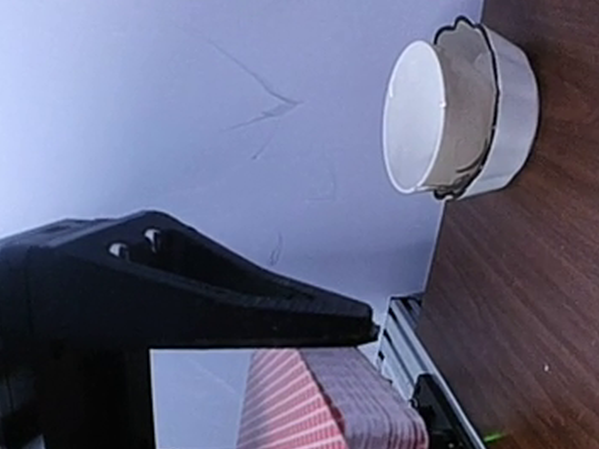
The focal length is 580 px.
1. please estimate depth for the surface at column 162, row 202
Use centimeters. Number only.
54.8
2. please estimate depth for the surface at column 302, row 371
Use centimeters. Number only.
12.1
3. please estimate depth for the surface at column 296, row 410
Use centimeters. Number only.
11.9
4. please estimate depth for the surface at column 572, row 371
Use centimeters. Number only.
32.9
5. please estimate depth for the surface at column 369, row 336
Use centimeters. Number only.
13.4
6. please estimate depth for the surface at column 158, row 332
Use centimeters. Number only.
12.4
